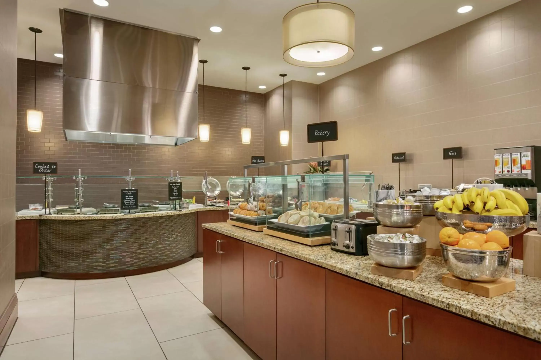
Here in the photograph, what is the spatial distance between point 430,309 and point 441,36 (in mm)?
5675

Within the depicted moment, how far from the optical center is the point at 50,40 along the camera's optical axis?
18.2 feet

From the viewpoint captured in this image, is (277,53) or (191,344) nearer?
(191,344)

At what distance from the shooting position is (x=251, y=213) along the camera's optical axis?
2.96 m

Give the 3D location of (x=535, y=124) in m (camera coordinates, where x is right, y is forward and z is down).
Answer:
(3.55, 4.35, -0.74)

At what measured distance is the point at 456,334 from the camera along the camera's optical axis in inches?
44.6

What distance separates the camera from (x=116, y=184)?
497 centimetres

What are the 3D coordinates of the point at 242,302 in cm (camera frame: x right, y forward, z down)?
(-22, 255, 96)

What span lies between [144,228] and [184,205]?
0.95m

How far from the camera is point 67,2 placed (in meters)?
4.39

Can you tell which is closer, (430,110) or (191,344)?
(191,344)

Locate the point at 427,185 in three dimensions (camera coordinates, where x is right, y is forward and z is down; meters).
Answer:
(2.72, 5.62, 0.10)

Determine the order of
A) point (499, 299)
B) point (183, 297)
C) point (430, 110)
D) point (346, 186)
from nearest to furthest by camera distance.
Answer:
point (499, 299)
point (346, 186)
point (183, 297)
point (430, 110)

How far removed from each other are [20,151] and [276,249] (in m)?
6.31

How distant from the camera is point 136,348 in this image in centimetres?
260

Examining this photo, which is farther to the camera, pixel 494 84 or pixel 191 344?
pixel 494 84

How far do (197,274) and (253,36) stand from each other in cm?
401

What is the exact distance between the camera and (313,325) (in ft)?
5.90

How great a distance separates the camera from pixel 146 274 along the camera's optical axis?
4703 millimetres

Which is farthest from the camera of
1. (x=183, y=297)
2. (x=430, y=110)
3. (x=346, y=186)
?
(x=430, y=110)

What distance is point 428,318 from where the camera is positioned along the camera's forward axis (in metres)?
1.23

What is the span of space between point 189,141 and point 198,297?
11.5ft

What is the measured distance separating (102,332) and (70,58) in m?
3.71
